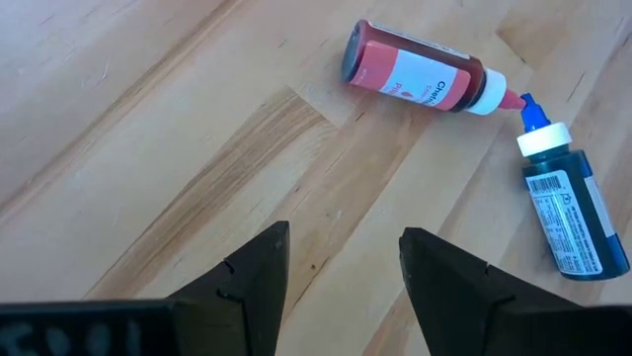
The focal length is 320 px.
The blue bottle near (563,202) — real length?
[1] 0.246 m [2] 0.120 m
2
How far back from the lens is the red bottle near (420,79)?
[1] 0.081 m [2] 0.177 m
2
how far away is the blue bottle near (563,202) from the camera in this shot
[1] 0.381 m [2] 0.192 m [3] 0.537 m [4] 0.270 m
2
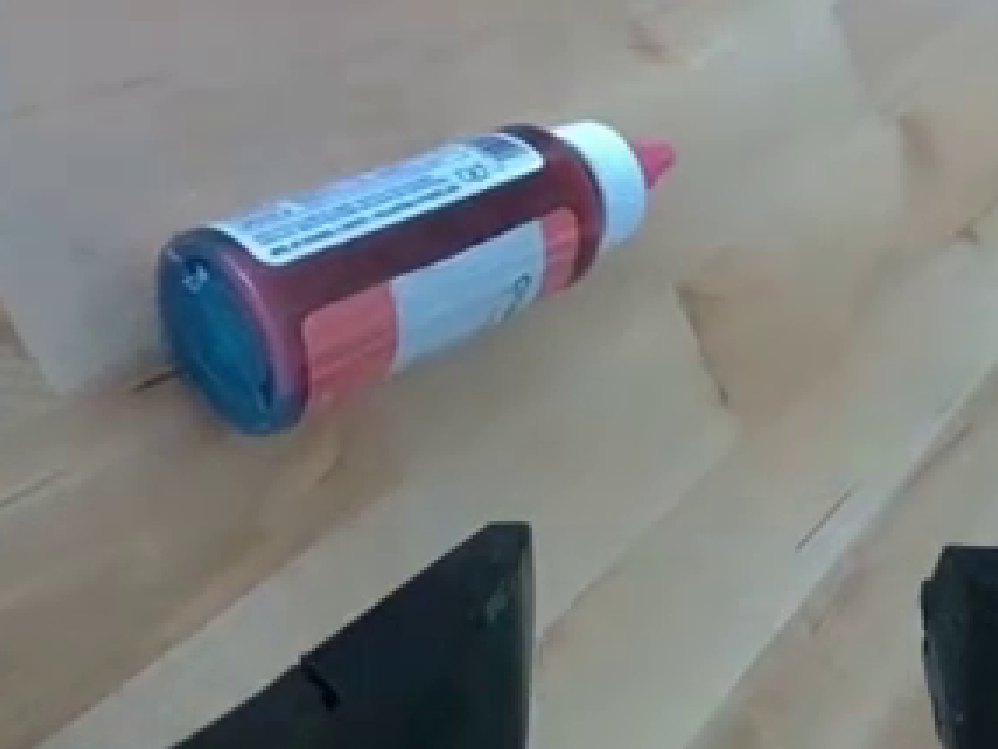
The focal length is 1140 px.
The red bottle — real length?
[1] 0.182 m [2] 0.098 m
2
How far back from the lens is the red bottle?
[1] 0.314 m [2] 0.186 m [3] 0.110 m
2
